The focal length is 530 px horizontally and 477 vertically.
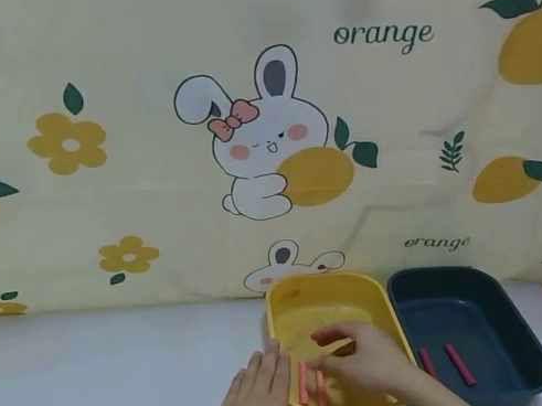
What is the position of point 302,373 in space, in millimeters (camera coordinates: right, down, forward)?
(39, 236, 644)

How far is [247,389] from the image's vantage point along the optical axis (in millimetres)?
542

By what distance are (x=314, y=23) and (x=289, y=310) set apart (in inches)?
16.69

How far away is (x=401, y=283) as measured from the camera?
80.8 centimetres

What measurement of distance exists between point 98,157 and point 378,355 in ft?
1.18

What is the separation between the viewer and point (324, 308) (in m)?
0.73

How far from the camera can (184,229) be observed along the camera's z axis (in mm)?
644

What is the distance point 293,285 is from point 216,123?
298 millimetres

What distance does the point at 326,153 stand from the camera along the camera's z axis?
0.57m

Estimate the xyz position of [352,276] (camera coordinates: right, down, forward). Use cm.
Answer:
(11.7, 11.6, 73.9)

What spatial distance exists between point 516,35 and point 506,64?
1.30 inches

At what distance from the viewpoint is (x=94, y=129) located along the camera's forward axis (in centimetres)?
52.8

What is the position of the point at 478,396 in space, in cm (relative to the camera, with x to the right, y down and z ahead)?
(25.5, 26.5, 61.1)

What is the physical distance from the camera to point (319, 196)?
618mm

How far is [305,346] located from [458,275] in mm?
299

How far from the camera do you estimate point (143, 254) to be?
67.3cm

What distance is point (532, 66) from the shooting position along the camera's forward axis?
51.9 cm

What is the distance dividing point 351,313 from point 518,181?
299mm
